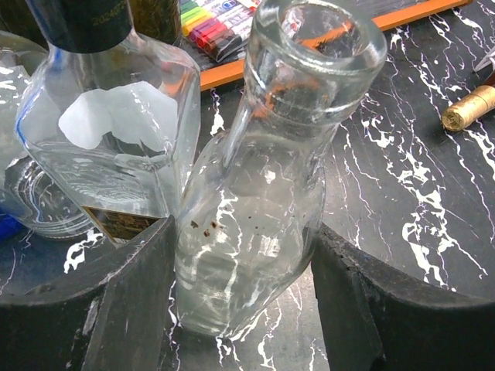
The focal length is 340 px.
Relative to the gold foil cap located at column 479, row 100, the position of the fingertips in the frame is lower.
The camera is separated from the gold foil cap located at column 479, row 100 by 36.6 centimetres.
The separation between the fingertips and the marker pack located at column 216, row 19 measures 33.1 centimetres.
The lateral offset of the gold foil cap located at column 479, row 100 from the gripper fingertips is 25.9 centimetres to the right.
